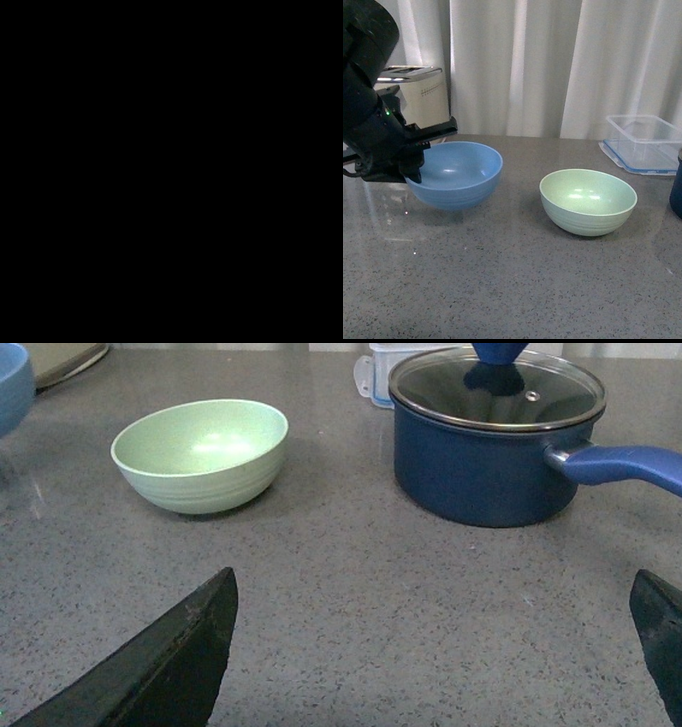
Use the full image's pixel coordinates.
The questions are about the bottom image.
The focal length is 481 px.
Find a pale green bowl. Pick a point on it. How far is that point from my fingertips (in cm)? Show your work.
Where the fingertips would meet: at (423, 581), depth ≈ 10.0 cm
Pale green bowl: at (201, 454), depth ≈ 43.1 cm
Ahead = object depth − fingertip depth = 43.1 − 10.0 = 33.1 cm
Right of the fingertips ≈ -17.4 cm
Down from the fingertips ≈ -4.0 cm
Straight-line distance = √(ahead² + right² + down²) = √(33.1² + (-17.4)² + (-4.0)²) = 37.6 cm
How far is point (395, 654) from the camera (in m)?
0.27
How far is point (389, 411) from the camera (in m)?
0.56
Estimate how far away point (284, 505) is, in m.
0.39
